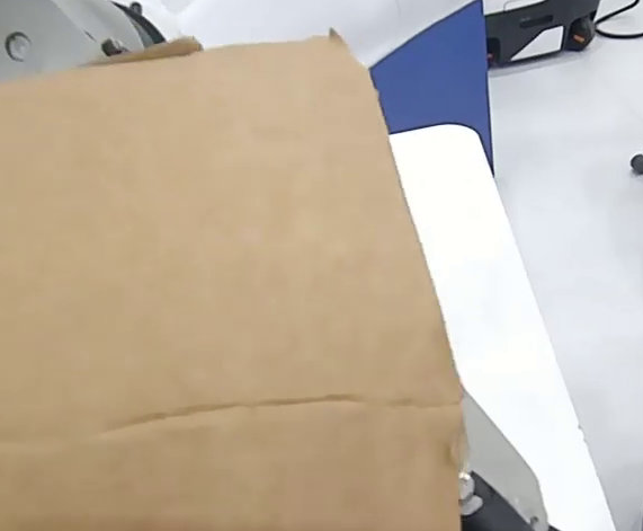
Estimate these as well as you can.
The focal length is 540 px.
| the spot at pixel [451, 310] distance from lens | 0.46 m. |
| distance from camera to the spot at pixel [631, 224] | 1.45 m. |
| the brown panel at [144, 368] depth value | 0.07 m. |
| distance camera to the spot at pixel [621, 63] | 2.19 m. |
